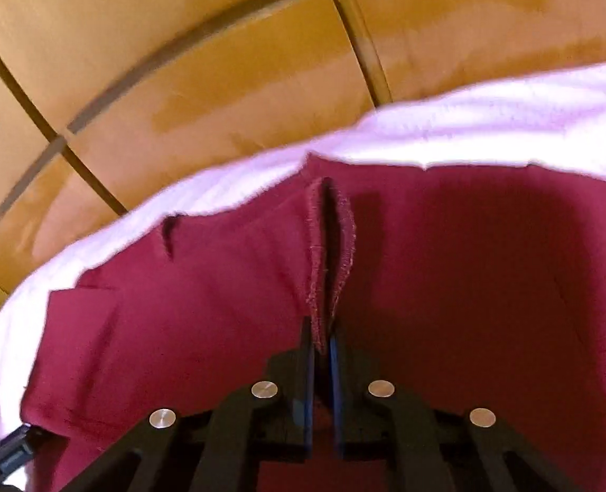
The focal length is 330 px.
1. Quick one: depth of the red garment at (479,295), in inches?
Roughly 4.9 inches.
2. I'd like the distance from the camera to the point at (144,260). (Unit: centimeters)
About 23.1 centimeters.
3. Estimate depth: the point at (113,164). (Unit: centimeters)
Somewhere near 35.3 centimeters.
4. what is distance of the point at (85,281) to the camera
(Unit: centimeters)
About 25.6 centimeters.
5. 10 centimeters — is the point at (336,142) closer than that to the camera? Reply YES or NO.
NO
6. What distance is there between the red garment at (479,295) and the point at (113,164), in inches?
approx 16.0 inches
